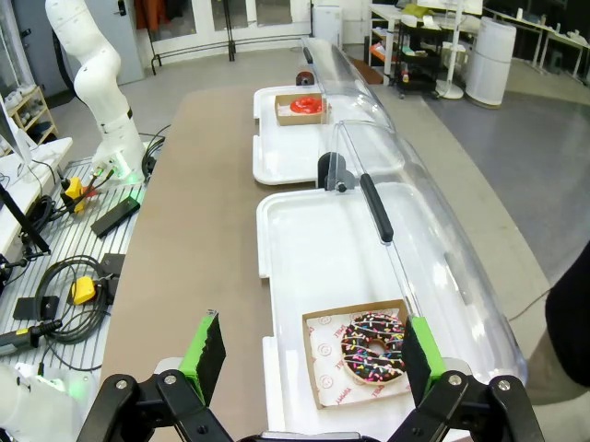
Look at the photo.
How far off is the surface at column 272, row 65 from whoever took this picture? Measure in metres. Just the number.
3.44
Taking 3 metres as the threshold, is the surface at column 559, row 238 beyond it from the camera? True or false?
false
Say the depth of the surface at column 252, row 93. Measure in metres. Just the number.
0.98
What distance separates the surface at column 58, row 388 from the camera? Measure in metres. Just the number.
0.48
Camera distance of the surface at column 23, row 355? Measure in metres. Just the number.
0.54
How far does the surface at column 510, row 13 lie from the point of view of this shot? Measure in metres. Just the number.
3.07
Measure how far the surface at column 510, row 13 and the surface at column 559, row 238 are from each other. Measure in metres. Just the number.
3.43
